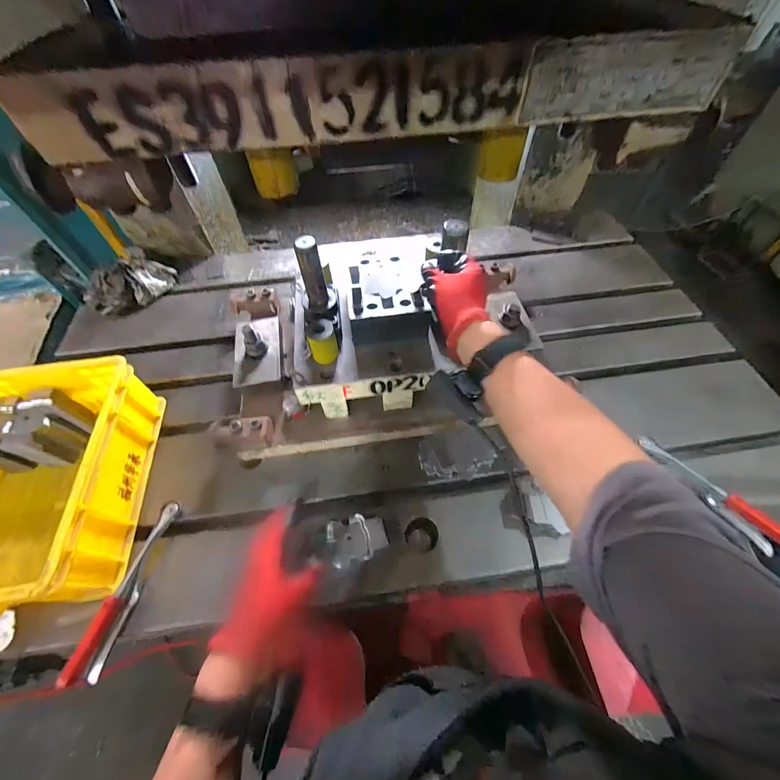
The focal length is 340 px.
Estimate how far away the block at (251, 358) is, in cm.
58.6
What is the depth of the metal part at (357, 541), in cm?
48.4
